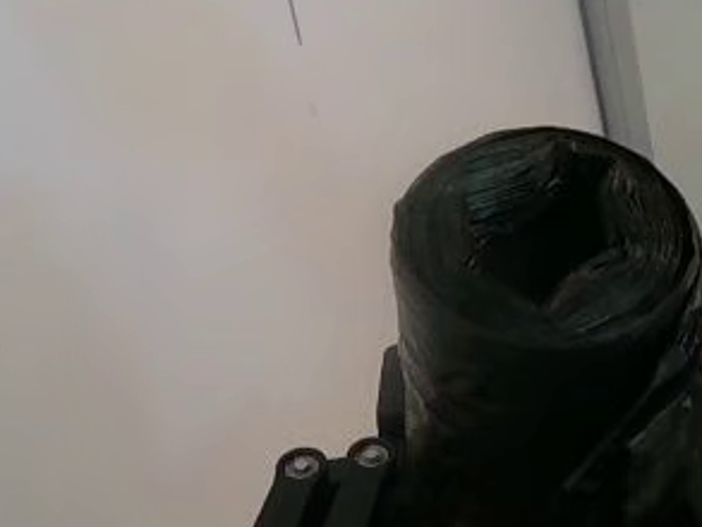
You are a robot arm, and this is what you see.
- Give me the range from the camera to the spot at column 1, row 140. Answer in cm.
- about 23.0 cm
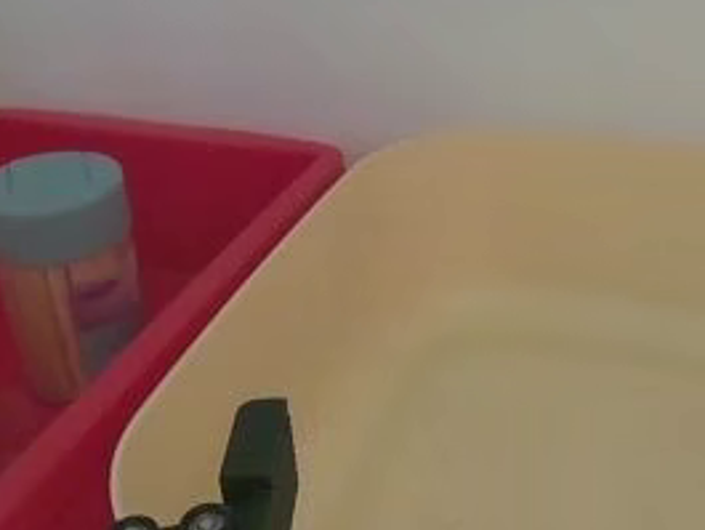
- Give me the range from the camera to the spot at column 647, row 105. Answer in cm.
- about 37.6 cm
